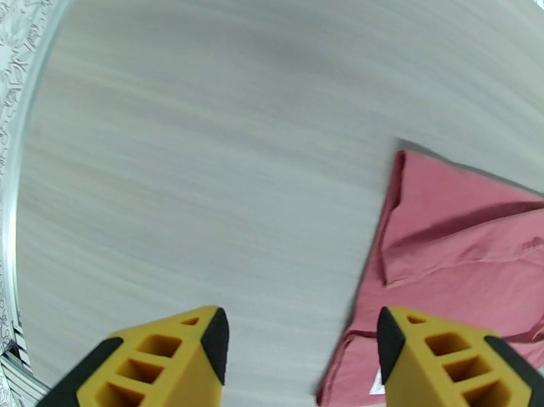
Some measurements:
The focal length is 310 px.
Query: Imagine wiping the image blank with a sideways stroke beginning at the right border. Does the white label seen at <374, 390> vanish ahead of the centre point?
Result: Yes.
Query: To centre the white label seen at <374, 390> in the next shot, should the wrist yaw left or right?
Result: Right.
Query: With pixel x increasing to the right, is the pink cloth seen at <473, 249>'s x-coordinate minus the image centre's x positive or negative?
Result: Positive.
